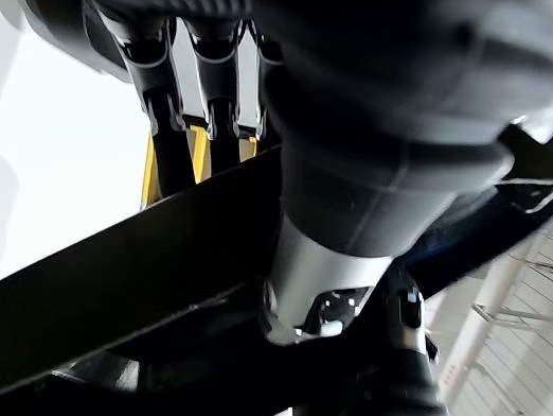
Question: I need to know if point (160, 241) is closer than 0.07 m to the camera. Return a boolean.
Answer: false

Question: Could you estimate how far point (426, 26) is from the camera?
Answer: 0.046 m

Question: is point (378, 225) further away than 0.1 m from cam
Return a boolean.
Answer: false

